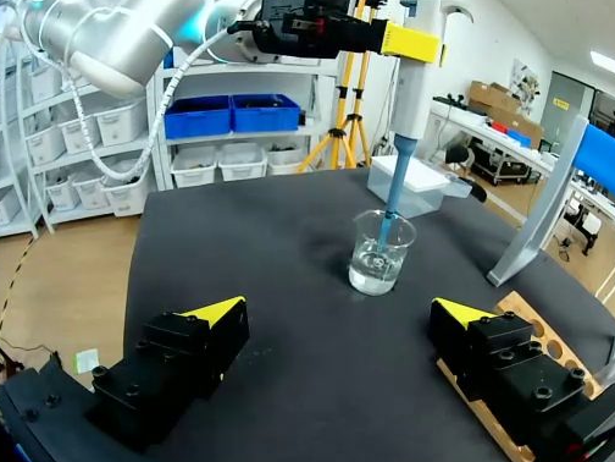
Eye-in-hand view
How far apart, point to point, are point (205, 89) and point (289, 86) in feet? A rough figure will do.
2 ft
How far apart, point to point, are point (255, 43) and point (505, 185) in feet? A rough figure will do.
12 ft
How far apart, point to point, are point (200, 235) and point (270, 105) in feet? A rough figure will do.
5 ft
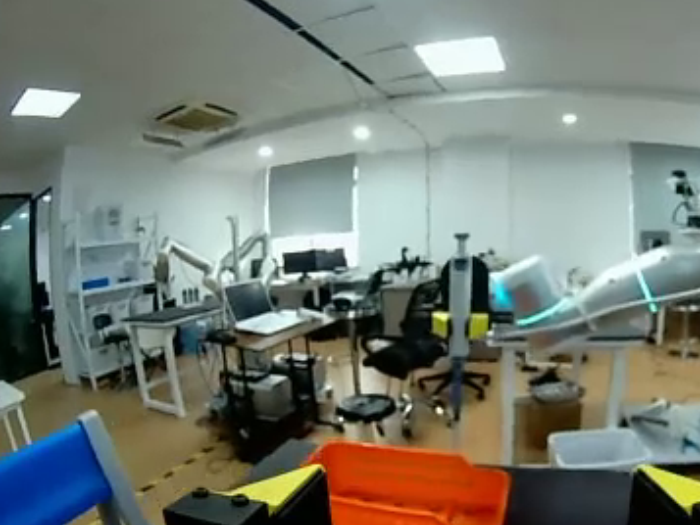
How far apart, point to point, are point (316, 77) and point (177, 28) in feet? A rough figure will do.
5 ft
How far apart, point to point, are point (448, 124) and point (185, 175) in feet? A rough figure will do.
12 ft
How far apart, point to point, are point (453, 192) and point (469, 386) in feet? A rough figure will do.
9 ft
